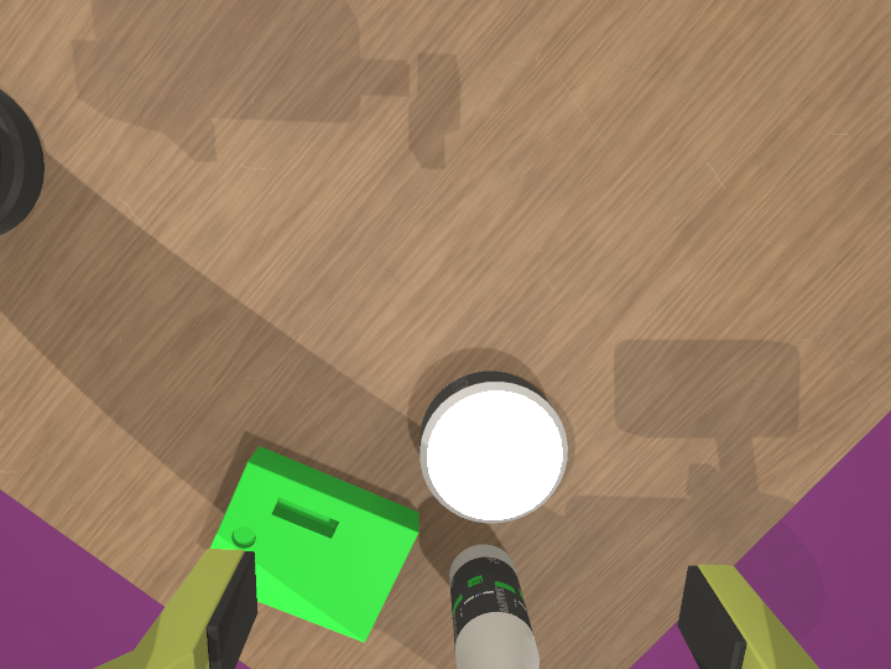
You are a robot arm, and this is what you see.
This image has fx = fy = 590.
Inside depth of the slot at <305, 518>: 1.2 centimeters
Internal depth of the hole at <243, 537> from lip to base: 0.4 centimeters
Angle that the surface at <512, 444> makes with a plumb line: 90 deg
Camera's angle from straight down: 10 deg
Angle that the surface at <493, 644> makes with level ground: 70 deg
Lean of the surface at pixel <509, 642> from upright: 20 deg
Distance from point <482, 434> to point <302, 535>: 12.3 centimeters
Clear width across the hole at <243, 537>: 1.4 centimeters
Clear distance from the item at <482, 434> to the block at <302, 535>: 2.4 centimeters
